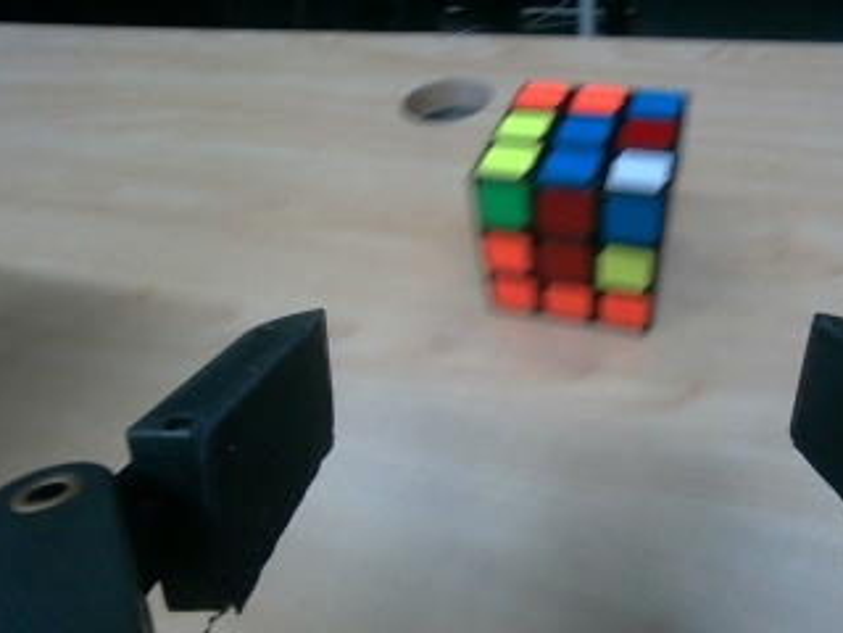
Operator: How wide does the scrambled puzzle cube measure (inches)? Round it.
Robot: 2
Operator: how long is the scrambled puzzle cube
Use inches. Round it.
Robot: 3
